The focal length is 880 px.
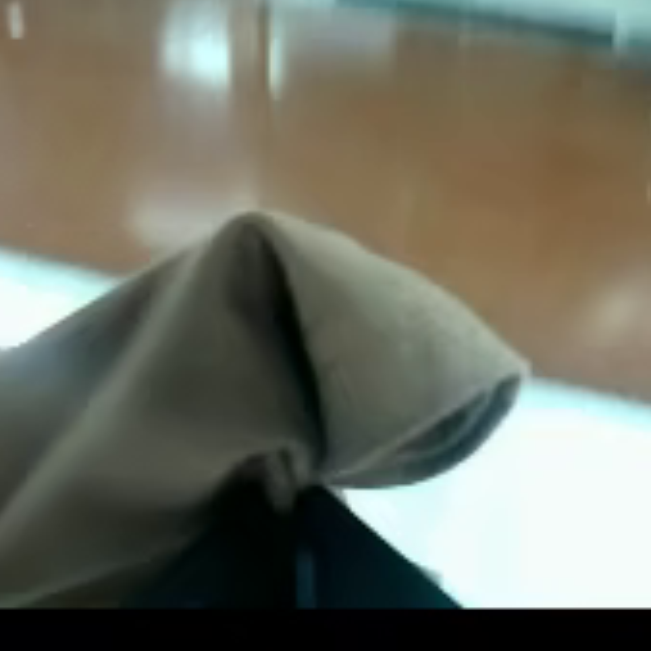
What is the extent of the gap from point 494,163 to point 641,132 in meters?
0.201

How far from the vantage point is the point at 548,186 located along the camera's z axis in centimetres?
105.4

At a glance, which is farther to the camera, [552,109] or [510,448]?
[552,109]

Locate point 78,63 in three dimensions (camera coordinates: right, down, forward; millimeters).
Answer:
(-333, -355, 1182)

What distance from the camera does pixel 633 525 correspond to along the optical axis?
0.771m

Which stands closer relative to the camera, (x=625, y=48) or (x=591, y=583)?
(x=591, y=583)

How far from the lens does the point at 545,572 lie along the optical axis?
0.742m

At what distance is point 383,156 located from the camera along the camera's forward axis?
1.079m

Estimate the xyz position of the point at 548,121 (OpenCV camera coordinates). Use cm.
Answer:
(28.2, -25.9, 113.7)

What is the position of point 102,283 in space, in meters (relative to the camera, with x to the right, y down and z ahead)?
(-0.237, -0.045, 0.926)

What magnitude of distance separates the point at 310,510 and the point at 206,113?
1.008 m

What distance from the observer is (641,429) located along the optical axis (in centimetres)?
83.7

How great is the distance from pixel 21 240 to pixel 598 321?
0.624 metres

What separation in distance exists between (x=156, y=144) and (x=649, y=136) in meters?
0.611

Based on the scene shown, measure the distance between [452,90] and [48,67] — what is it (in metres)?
0.541

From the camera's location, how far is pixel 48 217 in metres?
0.985

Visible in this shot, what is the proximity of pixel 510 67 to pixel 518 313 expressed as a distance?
1.468ft

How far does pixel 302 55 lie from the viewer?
3.977 ft

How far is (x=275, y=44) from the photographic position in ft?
4.033

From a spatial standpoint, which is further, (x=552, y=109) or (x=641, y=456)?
(x=552, y=109)

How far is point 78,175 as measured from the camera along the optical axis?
1.035 meters
